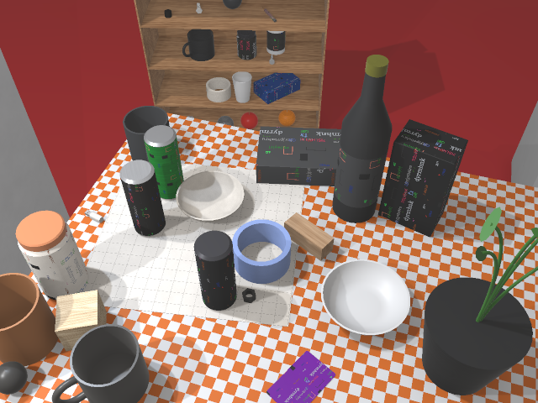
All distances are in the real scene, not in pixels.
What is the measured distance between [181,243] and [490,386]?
0.51 meters

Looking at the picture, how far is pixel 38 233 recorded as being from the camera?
0.78 meters

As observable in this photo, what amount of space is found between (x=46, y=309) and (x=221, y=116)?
1.62 metres

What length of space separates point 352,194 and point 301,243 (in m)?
0.12

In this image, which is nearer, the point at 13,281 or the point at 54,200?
the point at 13,281

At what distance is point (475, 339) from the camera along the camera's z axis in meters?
0.69

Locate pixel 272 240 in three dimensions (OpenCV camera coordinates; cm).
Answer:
(0.6, 6.5, 93.0)

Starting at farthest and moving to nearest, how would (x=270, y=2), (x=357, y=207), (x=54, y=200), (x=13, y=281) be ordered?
(x=270, y=2), (x=54, y=200), (x=357, y=207), (x=13, y=281)

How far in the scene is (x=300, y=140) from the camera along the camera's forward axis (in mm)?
1041

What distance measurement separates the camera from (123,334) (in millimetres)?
757

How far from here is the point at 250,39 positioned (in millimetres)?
1952

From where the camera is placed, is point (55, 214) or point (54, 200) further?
point (54, 200)

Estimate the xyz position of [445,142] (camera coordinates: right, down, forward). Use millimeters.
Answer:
(266, -90, 851)

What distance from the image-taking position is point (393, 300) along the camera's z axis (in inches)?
33.48

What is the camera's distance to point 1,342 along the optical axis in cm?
74.0

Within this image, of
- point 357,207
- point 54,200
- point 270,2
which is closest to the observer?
point 357,207

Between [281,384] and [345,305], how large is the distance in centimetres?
15.9

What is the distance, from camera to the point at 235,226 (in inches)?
37.90

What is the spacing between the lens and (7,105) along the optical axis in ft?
4.13

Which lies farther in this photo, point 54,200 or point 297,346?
point 54,200

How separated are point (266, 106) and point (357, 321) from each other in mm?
1379

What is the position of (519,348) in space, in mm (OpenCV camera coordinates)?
(302, 178, 680)

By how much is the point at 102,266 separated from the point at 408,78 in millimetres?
1932
